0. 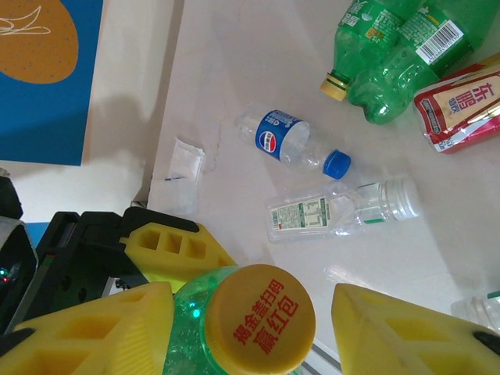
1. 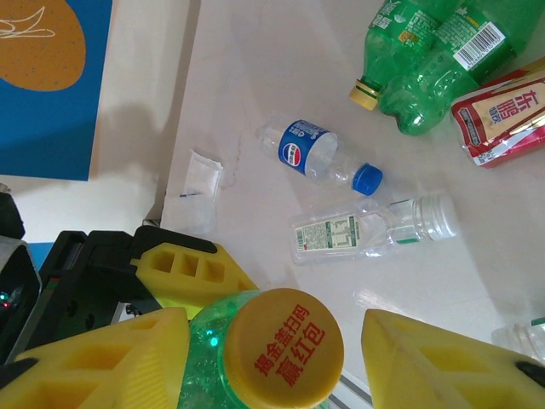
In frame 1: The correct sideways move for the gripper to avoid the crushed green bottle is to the left.
